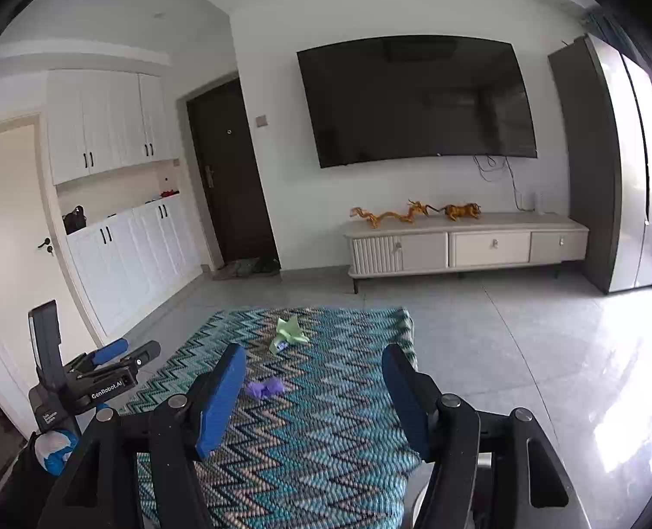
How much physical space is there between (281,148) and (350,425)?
71.72 inches

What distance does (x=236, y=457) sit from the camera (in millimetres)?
315

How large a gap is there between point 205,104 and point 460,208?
8.763 feet

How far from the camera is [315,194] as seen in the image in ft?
6.05

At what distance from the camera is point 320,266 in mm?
2061

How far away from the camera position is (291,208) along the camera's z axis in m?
1.93

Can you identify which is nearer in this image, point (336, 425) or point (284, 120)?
point (336, 425)

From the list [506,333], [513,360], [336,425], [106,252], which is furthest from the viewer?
[106,252]

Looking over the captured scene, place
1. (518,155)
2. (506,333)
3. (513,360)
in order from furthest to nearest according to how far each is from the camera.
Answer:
(518,155), (506,333), (513,360)

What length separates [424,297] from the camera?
1.57 meters

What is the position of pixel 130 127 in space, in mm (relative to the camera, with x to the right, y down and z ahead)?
(-1773, -1317, 1724)

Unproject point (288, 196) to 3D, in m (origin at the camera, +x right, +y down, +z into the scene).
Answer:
(-0.274, -0.504, 1.902)

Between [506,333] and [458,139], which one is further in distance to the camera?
[458,139]

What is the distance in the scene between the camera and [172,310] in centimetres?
201.9

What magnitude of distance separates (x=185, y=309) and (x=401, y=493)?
2176mm

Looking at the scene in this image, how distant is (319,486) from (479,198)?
1.89 meters

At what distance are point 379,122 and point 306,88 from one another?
0.54 metres

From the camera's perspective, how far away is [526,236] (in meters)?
1.36

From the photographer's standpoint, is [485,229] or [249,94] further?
[249,94]

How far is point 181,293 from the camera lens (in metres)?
2.34

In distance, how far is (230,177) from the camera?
257.3 cm

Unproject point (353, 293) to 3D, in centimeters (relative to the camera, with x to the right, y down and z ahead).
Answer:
(18.4, 19.3, 177.3)

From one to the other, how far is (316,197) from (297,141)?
433 mm
